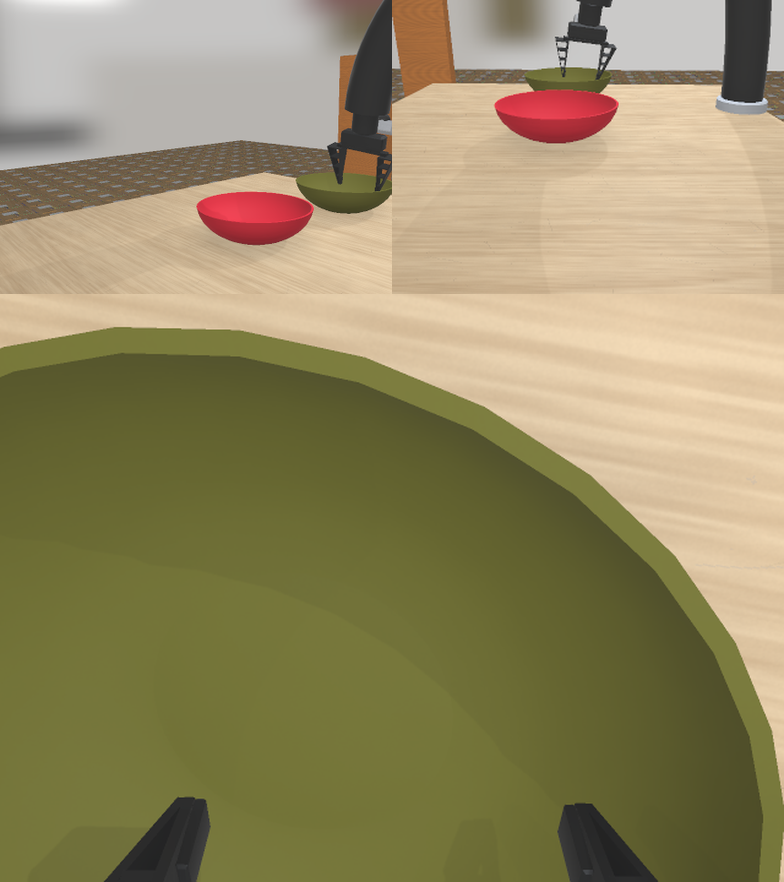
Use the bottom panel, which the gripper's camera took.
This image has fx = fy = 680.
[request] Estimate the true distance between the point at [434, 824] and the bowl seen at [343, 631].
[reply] 5.6 centimetres
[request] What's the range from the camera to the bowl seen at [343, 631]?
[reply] 15.0 centimetres
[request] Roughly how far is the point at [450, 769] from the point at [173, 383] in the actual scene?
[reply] 10.7 centimetres
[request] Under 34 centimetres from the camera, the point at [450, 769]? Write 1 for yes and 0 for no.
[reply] 1
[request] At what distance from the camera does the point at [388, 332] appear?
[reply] 12.7 centimetres
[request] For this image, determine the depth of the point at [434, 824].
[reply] 16.9 centimetres
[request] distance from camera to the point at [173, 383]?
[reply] 9.9 centimetres
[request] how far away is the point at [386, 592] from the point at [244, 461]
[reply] 4.1 centimetres
